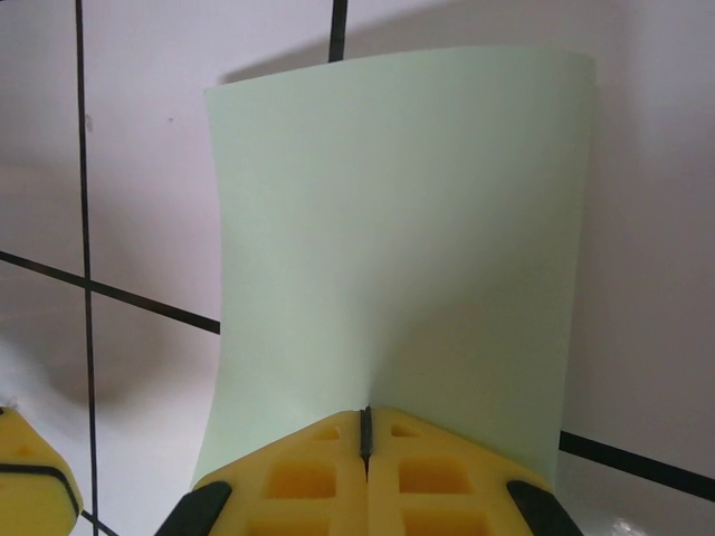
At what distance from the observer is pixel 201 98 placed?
11.9cm

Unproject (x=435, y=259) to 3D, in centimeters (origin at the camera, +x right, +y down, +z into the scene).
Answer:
(1.6, -0.3, 9.1)

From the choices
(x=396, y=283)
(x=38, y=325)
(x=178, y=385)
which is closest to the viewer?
(x=396, y=283)

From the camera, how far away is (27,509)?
96 mm

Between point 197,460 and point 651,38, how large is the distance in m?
0.156

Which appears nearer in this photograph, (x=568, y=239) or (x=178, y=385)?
(x=568, y=239)

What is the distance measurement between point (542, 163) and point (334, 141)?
4.4 cm

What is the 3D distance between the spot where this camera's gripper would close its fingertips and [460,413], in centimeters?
2.0

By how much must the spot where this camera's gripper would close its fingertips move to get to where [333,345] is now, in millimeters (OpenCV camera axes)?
(-8, -17, 14)

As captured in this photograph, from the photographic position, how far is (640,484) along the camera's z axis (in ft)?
0.260

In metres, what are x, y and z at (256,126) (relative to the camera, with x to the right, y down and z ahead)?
(-0.025, -0.036, 0.109)

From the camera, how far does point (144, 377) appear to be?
0.489ft

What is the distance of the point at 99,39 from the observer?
13.7cm

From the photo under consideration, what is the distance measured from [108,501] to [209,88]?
161mm

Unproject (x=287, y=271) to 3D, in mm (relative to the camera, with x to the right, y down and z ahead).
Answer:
(-17, 0, 111)

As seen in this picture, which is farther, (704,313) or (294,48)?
(294,48)

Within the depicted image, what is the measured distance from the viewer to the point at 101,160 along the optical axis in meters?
0.145

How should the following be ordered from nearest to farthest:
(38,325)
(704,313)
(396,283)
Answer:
1. (704,313)
2. (396,283)
3. (38,325)

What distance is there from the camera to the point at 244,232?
116 millimetres

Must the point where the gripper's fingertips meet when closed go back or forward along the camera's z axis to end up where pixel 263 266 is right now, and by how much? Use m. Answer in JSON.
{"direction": "forward", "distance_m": 0.022}

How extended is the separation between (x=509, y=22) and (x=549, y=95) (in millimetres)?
16

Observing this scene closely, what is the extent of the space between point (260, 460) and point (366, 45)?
0.084m

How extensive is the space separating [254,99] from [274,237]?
34mm

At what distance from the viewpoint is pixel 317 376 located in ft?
0.364

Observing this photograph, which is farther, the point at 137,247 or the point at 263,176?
the point at 137,247

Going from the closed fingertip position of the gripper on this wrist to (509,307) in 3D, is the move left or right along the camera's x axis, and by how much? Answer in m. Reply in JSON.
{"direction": "right", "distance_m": 0.028}

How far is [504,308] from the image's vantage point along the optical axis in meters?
0.086
